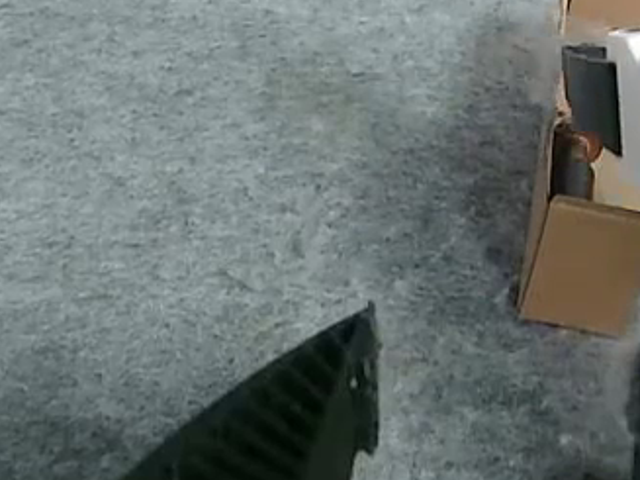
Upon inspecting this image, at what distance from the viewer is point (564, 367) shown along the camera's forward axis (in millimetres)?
256

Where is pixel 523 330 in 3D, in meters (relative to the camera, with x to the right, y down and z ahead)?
(0.062, 0.028, 0.265)

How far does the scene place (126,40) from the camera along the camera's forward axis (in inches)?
14.39

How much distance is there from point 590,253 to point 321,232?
0.299ft

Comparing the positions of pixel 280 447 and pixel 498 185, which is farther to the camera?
pixel 498 185

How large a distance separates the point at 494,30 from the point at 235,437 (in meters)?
0.317

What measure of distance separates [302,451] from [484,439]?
0.482 ft

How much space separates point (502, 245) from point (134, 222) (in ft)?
0.392

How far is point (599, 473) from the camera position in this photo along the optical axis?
0.232 meters

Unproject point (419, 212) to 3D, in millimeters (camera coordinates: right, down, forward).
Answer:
(34, -9, 300)

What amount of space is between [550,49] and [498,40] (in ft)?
0.078

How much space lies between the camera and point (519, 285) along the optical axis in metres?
0.274

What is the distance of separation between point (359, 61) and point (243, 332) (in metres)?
0.147

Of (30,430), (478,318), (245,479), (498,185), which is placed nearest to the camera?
(245,479)

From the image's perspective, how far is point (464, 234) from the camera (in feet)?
0.964

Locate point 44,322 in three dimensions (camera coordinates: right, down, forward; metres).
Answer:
(-0.077, 0.023, 0.264)

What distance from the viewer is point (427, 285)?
0.909 ft

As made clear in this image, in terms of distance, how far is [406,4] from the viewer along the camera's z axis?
39.6 centimetres

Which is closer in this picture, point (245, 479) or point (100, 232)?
point (245, 479)

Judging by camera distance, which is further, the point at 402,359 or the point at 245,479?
the point at 402,359

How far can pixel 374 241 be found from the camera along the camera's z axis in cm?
29.0

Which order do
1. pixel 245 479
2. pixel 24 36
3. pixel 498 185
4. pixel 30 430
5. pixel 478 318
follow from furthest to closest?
pixel 24 36, pixel 498 185, pixel 478 318, pixel 30 430, pixel 245 479

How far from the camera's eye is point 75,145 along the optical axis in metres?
0.318
